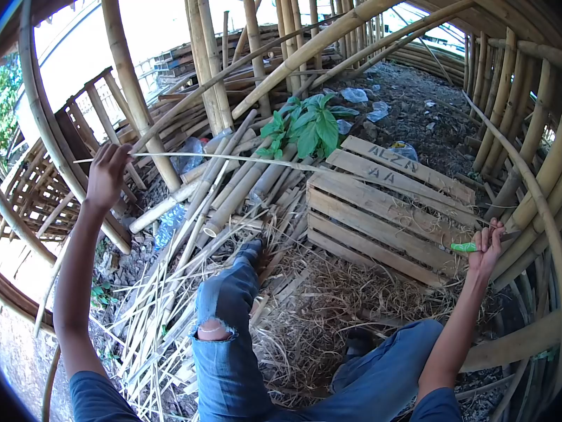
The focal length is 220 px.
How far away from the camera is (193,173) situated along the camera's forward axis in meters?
1.204

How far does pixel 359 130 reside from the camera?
5.039 feet

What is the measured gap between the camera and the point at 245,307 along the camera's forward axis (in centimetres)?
43.7

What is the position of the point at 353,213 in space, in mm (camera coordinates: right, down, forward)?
(227, 9, 655)

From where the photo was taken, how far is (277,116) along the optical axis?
124.4 cm

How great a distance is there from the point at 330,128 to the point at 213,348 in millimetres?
1071

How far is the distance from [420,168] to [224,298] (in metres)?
0.791

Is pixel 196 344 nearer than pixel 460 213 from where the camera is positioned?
Yes

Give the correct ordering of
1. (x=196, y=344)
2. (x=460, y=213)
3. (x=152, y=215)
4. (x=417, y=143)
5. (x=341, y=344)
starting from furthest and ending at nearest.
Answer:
(x=417, y=143) → (x=152, y=215) → (x=341, y=344) → (x=460, y=213) → (x=196, y=344)

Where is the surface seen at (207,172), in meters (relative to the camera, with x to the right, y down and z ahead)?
(-0.417, -0.215, 1.155)

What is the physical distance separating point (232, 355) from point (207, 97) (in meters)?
1.410

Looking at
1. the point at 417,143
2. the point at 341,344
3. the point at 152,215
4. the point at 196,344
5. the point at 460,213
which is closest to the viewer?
the point at 196,344

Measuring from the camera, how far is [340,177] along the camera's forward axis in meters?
0.698

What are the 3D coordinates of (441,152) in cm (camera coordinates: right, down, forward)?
(126.4, -45.0, 130.7)

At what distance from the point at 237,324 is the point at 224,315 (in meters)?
0.035

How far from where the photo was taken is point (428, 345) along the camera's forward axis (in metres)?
0.303

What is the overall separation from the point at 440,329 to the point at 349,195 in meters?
0.468

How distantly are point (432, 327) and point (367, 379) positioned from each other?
0.604ft

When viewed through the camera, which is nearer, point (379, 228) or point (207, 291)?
point (207, 291)

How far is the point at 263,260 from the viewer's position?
0.931 meters

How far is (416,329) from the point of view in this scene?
35.3 centimetres

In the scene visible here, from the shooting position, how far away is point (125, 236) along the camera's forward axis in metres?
1.105

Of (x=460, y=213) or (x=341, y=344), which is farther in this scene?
(x=341, y=344)
